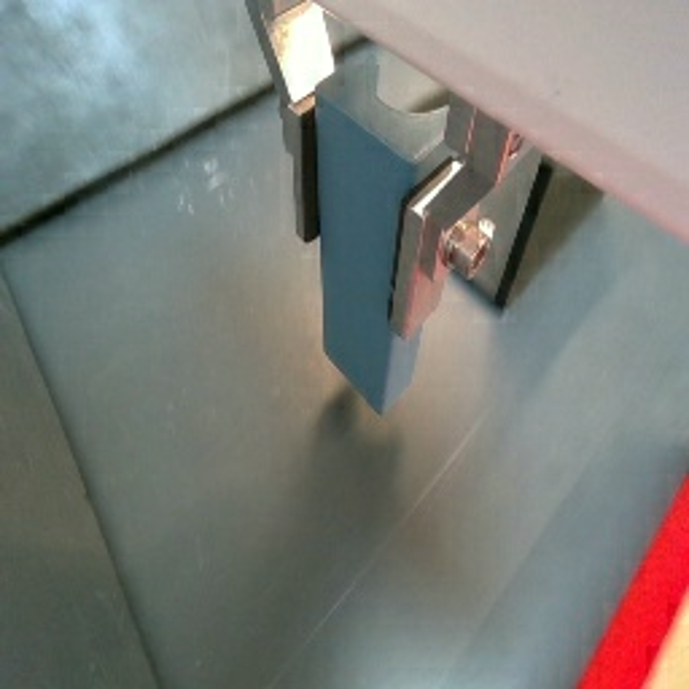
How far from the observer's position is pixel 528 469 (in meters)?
0.20

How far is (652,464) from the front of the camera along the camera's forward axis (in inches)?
7.77

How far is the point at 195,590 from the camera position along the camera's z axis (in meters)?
0.17

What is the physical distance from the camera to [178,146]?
30.8 cm

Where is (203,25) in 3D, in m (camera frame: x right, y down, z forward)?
(-0.098, -0.177, 0.307)

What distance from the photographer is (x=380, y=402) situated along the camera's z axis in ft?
0.59

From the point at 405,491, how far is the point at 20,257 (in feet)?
0.82

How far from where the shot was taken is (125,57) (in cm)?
28.3

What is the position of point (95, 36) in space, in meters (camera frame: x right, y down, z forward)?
(-0.159, -0.154, 0.275)

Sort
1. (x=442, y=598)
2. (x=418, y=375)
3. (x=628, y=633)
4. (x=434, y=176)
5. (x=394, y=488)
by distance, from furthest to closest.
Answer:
1. (x=418, y=375)
2. (x=394, y=488)
3. (x=442, y=598)
4. (x=628, y=633)
5. (x=434, y=176)

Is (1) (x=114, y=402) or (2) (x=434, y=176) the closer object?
(2) (x=434, y=176)

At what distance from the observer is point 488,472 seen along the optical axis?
0.638 feet

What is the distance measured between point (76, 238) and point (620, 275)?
337mm

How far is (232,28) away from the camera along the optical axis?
0.32 meters

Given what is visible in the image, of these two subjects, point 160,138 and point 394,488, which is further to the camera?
point 160,138

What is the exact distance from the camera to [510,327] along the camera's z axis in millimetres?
235

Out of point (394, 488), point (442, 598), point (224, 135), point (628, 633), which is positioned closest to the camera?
point (628, 633)

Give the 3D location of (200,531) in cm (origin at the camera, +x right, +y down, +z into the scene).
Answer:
(-5.8, 5.9, 18.1)

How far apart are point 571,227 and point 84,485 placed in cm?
29.1

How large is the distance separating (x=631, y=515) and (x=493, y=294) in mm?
103

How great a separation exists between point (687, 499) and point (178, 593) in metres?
0.21

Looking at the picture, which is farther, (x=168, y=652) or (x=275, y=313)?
(x=275, y=313)

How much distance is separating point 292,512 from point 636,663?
0.413 ft
